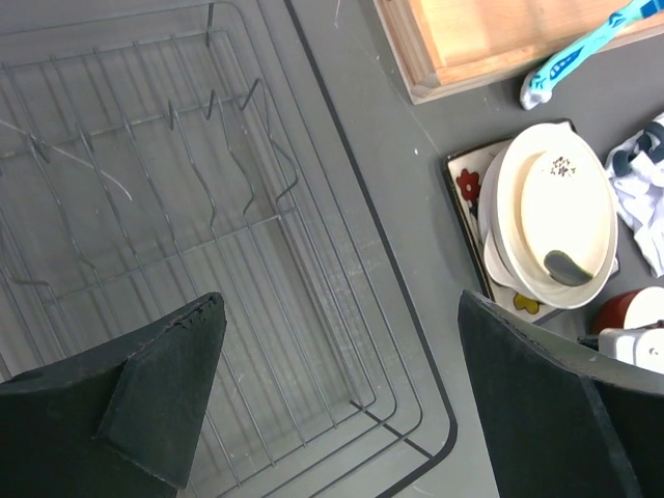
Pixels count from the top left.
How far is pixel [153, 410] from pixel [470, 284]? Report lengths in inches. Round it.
16 inches
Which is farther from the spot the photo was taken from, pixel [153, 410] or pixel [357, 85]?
pixel [357, 85]
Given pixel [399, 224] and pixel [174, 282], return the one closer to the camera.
pixel [174, 282]
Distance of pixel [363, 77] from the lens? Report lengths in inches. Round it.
17 inches
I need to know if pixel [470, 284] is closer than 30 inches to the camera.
yes
